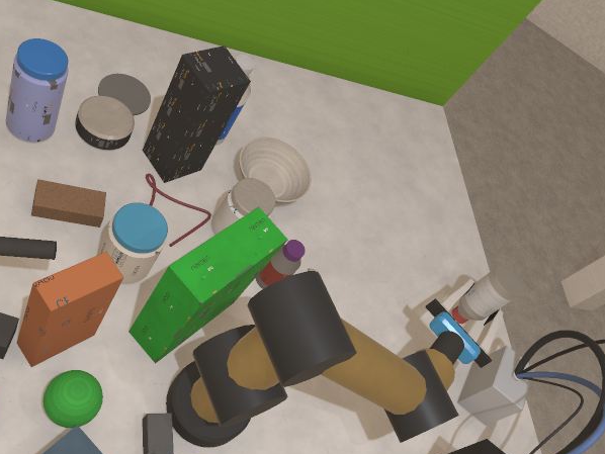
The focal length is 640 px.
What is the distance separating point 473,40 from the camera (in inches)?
51.84

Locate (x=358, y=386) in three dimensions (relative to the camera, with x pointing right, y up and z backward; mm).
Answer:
(64, -182, -731)

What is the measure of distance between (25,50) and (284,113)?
0.501 metres

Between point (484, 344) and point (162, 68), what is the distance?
0.714 m

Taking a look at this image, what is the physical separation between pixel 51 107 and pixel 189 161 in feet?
0.702

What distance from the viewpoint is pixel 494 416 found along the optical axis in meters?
1.024

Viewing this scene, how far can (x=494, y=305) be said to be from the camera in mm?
1049

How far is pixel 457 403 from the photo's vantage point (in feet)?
3.442

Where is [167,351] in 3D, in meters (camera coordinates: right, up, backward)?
(-0.178, -0.164, -0.843)

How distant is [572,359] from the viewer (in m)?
2.511

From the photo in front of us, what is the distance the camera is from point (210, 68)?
0.874 meters

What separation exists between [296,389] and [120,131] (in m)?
0.470

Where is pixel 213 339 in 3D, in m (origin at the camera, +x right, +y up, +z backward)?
(-0.102, -0.130, -0.741)

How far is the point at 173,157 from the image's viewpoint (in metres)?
0.968

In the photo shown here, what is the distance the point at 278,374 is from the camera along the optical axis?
0.652 meters

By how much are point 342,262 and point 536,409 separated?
1.544m

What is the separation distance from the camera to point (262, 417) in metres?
0.887
